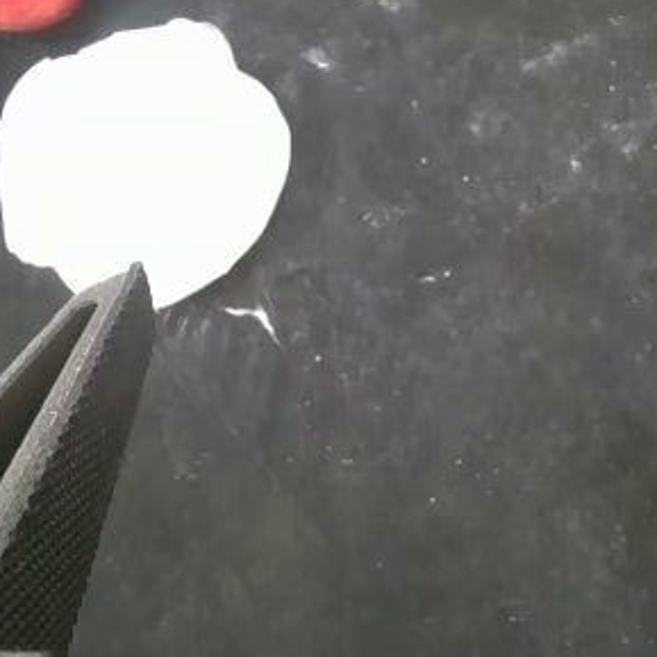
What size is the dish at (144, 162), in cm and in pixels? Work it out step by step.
True size ~ 10.8 cm
Edge pixels: (2, 223), (282, 115)
Apparent size = sqrt((282 - 2)**2 + (223 - 115)**2) = 300 px
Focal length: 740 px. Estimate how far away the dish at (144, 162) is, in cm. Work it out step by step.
Distance = focal length * true size / apparent size = 740 * 10.8 / 300 = 26.6 cm
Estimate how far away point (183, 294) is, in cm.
26.2
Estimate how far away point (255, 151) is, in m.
0.26
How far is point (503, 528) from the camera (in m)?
0.21
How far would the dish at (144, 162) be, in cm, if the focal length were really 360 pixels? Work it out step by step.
Distance = focal length * true size / apparent size = 360 * 10.8 / 300 = 13.0 cm
